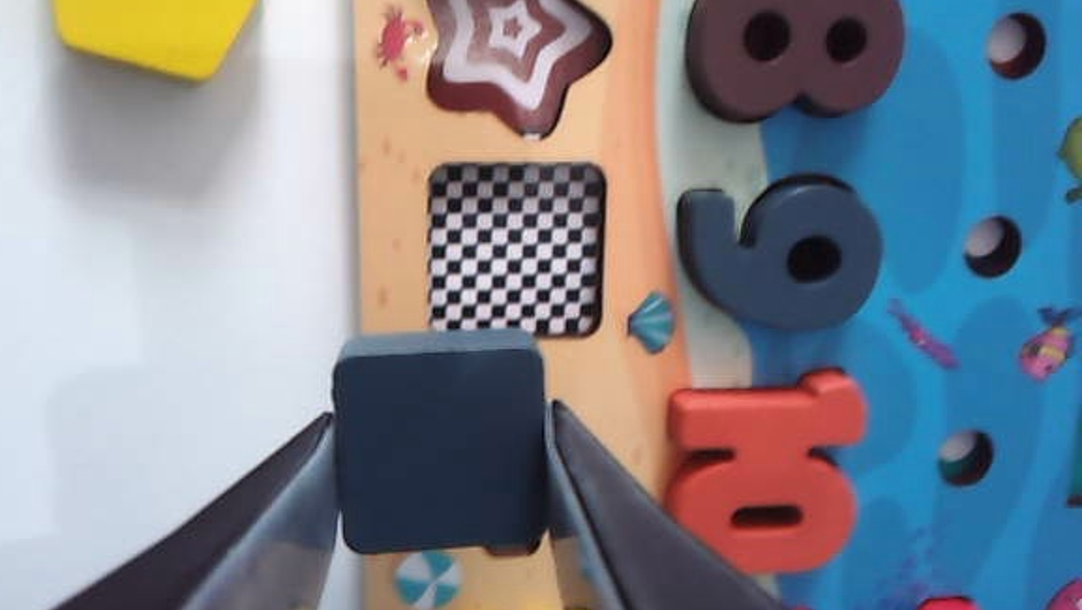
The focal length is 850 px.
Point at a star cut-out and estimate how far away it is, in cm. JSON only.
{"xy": [516, 76], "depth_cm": 16.6}
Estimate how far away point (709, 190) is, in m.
0.166
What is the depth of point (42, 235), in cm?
15.2
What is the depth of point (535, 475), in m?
0.116
